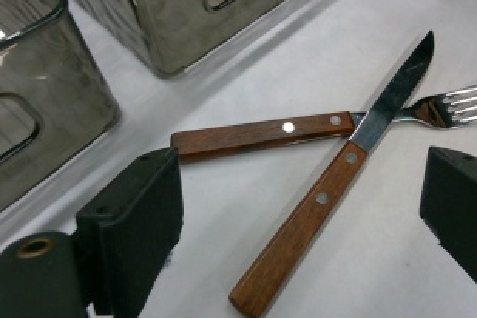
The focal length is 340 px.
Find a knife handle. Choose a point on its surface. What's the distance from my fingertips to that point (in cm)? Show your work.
Where the fingertips would meet: at (304, 164), depth ≈ 11.4 cm
Knife handle: at (257, 287), depth ≈ 14.5 cm
Ahead = object depth - fingertip depth = 14.5 - 11.4 = 3.1 cm
Right of the fingertips ≈ -1.8 cm
Down from the fingertips ≈ 5.6 cm
Straight-line distance = √(ahead² + right² + down²) = √(3.1² + (-1.8)² + 5.6²) = 6.6 cm
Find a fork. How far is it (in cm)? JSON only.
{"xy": [448, 110], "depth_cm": 20.5}
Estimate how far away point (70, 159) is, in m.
0.17
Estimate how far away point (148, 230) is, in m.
0.08
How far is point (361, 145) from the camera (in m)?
0.18
